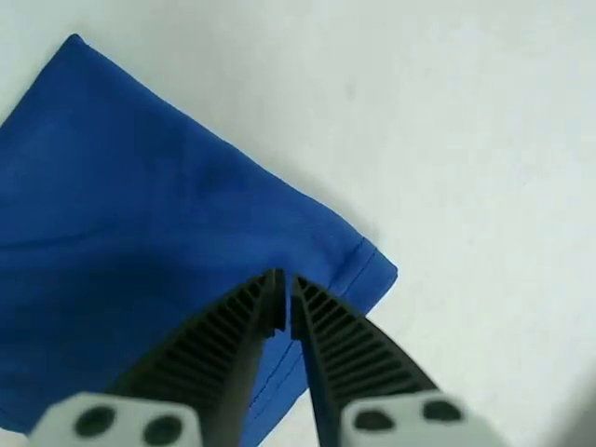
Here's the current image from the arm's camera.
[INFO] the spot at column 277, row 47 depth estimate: 195 mm.
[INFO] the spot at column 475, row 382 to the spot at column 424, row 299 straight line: 47 mm.
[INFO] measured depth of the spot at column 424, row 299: 201 mm.
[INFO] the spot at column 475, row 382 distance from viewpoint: 203 mm.
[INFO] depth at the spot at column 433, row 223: 201 mm.
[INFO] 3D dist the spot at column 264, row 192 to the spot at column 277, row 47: 68 mm.
